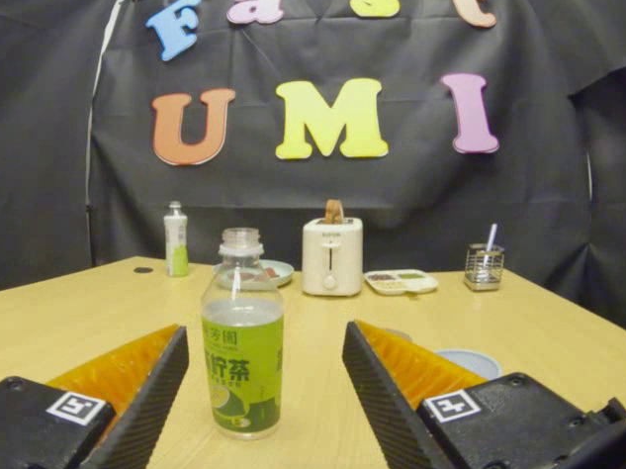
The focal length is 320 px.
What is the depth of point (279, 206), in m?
0.95
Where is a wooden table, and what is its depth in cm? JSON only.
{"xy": [42, 324], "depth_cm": 35.9}
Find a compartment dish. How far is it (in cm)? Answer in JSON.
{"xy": [402, 282], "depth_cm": 62.0}
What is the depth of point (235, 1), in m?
1.01
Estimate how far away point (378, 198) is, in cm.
87.9
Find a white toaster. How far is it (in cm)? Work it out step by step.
Position in the image: (331, 257)
Endpoints: (302, 256), (362, 256)
Size in the image = 362 - 302 = 60 px
True size ~ 12.2 cm
Depth = focal length * true size / size in the image = 320 * 12.2 / 60 = 65.1 cm
